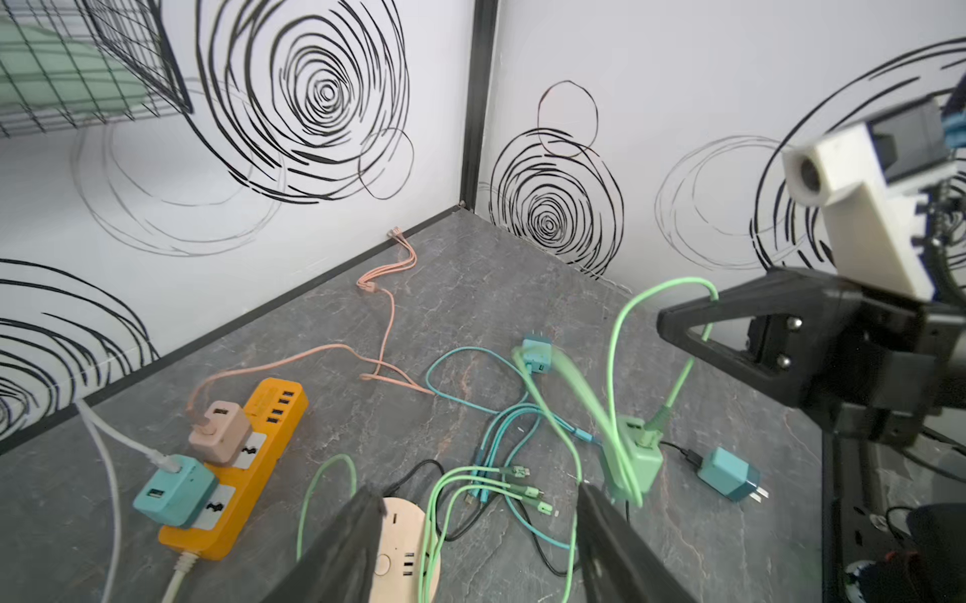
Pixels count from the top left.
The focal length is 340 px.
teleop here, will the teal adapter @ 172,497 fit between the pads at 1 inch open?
No
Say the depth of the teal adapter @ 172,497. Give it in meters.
~0.265 meters
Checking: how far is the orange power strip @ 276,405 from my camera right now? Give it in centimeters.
~37.3 centimeters
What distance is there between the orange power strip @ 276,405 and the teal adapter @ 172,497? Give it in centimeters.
~11.6 centimeters
